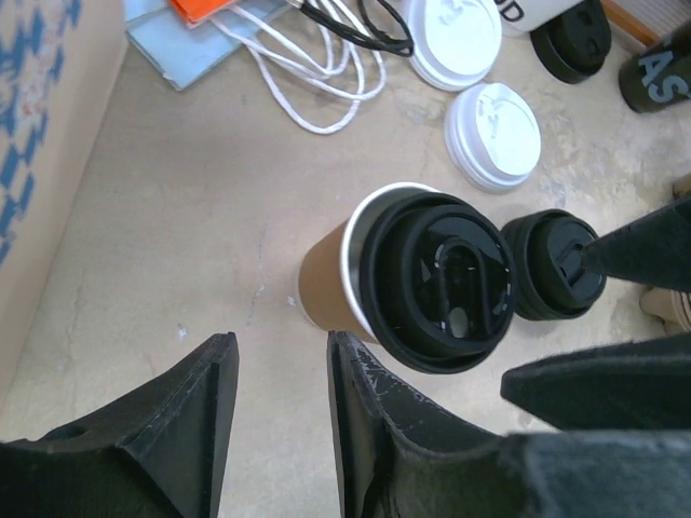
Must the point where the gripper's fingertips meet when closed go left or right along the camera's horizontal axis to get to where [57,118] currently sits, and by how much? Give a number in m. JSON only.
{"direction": "left", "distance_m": 0.089}

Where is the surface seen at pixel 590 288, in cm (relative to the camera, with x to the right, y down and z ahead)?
(18.8, 2.3, 37.2)

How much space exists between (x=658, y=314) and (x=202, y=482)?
1.606ft

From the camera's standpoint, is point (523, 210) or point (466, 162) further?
point (523, 210)

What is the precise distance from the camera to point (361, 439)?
0.09m

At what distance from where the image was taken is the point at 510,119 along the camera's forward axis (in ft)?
1.29

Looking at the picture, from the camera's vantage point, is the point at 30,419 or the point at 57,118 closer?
the point at 57,118

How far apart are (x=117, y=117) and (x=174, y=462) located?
0.25 metres

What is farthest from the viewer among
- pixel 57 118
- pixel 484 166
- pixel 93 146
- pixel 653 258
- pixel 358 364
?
pixel 484 166

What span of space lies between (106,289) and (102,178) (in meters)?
0.06

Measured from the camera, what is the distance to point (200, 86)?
0.29 meters

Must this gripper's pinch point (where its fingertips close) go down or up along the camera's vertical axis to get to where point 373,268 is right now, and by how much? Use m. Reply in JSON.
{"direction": "up", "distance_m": 0.022}

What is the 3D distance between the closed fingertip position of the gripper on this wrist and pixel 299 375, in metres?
0.15

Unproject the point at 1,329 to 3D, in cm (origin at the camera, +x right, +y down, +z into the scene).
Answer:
(-13.5, 2.8, 17.0)

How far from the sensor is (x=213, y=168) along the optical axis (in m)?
0.29

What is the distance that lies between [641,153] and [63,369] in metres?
0.57

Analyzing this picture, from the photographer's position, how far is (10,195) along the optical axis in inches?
5.06

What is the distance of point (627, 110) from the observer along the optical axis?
0.52 meters

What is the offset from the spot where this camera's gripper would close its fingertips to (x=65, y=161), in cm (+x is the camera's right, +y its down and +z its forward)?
(-10.3, -6.9, 4.6)

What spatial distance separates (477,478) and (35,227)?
0.612 ft

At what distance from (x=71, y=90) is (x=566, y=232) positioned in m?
0.35

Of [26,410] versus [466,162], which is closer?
[26,410]

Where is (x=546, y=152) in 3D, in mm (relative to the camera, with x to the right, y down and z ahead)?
(184, -98, 443)

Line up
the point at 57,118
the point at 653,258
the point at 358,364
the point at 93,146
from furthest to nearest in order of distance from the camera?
the point at 93,146 → the point at 653,258 → the point at 57,118 → the point at 358,364

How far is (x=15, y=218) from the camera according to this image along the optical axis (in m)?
0.14

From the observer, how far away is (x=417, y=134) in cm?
37.2

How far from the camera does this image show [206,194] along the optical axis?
0.928 ft
